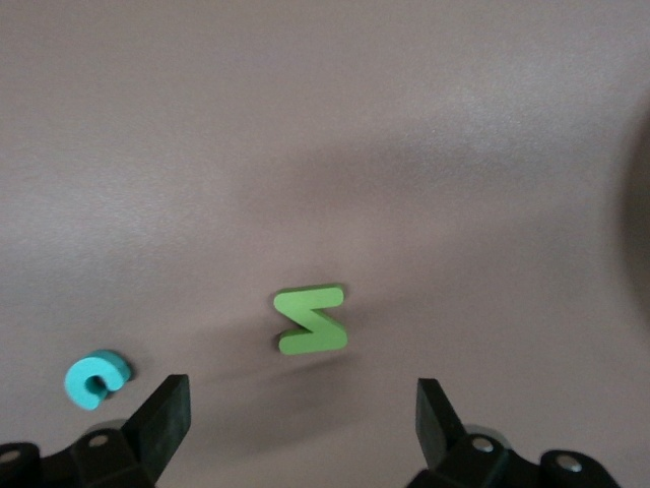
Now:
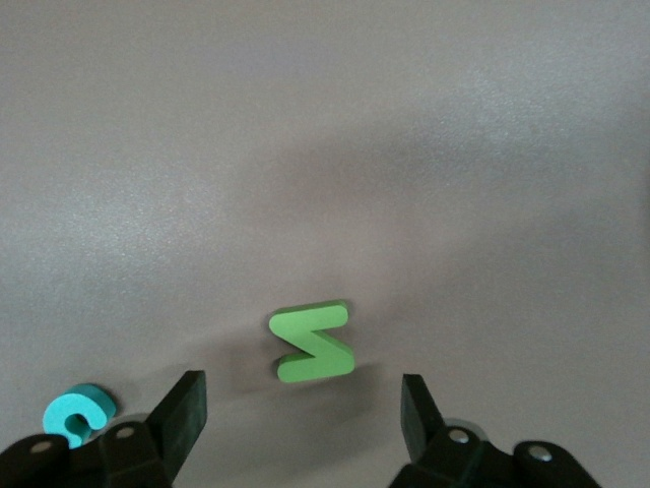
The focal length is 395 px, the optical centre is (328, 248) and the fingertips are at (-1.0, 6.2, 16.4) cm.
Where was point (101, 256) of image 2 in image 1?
[123, 235]
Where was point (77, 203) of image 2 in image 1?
[104, 186]
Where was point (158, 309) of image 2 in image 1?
[174, 285]
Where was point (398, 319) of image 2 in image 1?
[387, 302]
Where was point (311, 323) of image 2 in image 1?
[310, 303]
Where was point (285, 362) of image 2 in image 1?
[286, 336]
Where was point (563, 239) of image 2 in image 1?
[532, 238]
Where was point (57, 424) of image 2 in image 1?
[77, 385]
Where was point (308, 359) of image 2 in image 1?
[306, 335]
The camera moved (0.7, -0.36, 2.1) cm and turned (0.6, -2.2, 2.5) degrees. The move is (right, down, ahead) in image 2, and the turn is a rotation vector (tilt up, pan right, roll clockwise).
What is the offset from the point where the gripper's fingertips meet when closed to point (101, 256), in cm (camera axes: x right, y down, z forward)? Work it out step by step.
Match in image 1: (123, 235)
Lens distortion: small
Corrected for the turn = (123, 235) rotated by (-0.6, 2.2, -2.5) degrees = (142, 248)
Parallax in x = 142 − 101 = 41 px
Pixels from centre = 142 − 328 = -186 px
Depth = (focal length × move right − pixels from centre × move ahead) / parallax = (395 × 0.7 − (-186) × 2.1) / 41 = (276.5 − (-390.6)) / 41 = 667.1 / 41 = 16.3 cm
Right of the camera = (x − centre x) × depth / focal length = (101 − 328) × 16.3 / 395 = -9.4 cm
Down from the camera = (y − centre y) × depth / focal length = (256 − 248) × 16.3 / 395 = 0.3 cm
Offset = (right, down, depth) − fingertips = (-9.4, 0.3, 16.3) − (-1.0, 6.2, 16.4) = (-8.4, -5.9, -0.1) cm
Would the fingertips close on that exact spot? no
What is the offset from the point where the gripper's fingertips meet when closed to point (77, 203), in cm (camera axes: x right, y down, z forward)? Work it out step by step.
Match in image 1: (104, 186)
Lens distortion: small
Corrected for the turn = (104, 186) rotated by (-0.6, 2.2, -2.5) degrees = (122, 201)
Parallax in x = 122 − 77 = 45 px
Pixels from centre = 122 − 328 = -206 px
Depth = (focal length × move right − pixels from centre × move ahead) / parallax = (395 × 0.7 − (-206) × 2.1) / 45 = (276.5 − (-432.6)) / 45 = 709.1 / 45 = 15.8 cm
Right of the camera = (x − centre x) × depth / focal length = (77 − 328) × 15.8 / 395 = -10.0 cm
Down from the camera = (y − centre y) × depth / focal length = (203 − 248) × 15.8 / 395 = -1.8 cm
Offset = (right, down, depth) − fingertips = (-10.0, -1.8, 15.8) − (-1.0, 6.2, 16.4) = (-9.0, -8.0, -0.6) cm
Would the fingertips close on that exact spot? no
